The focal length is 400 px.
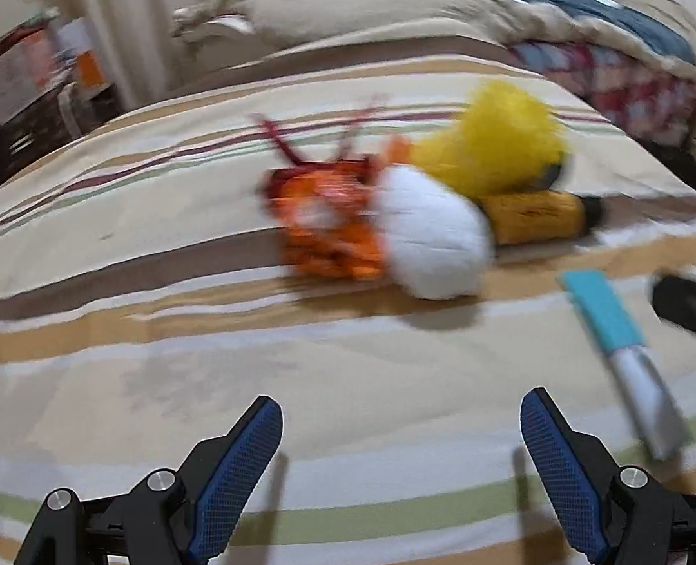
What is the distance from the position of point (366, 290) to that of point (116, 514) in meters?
0.129

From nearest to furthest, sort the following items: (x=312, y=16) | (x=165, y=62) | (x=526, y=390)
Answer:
(x=526, y=390) < (x=312, y=16) < (x=165, y=62)

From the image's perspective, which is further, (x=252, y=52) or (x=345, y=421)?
(x=252, y=52)

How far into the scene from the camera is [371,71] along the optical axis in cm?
35.3

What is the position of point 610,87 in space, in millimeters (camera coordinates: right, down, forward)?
(585, -464, 680)

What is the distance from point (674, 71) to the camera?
0.775m

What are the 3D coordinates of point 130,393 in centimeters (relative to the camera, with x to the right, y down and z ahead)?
(-9.4, 4.5, 14.6)

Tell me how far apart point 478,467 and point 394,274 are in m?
0.078

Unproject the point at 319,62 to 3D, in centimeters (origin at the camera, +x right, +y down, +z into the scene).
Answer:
(-3.5, -22.7, 36.5)

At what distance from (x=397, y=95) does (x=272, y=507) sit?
1.039 feet

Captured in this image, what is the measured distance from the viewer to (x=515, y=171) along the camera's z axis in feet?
0.517

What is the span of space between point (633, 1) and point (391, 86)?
5.680ft

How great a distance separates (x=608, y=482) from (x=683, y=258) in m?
0.169

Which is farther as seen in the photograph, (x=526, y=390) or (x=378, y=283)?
(x=378, y=283)

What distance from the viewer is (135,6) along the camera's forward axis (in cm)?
127.8

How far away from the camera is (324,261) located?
162 millimetres

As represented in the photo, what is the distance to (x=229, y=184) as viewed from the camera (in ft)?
0.795

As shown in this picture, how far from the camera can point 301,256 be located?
16.6 cm

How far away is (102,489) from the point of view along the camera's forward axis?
0.117 metres

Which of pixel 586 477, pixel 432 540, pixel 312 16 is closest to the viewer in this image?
pixel 586 477

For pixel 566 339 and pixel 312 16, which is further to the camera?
pixel 312 16

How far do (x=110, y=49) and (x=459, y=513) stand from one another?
2.025 metres

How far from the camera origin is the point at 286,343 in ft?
0.511
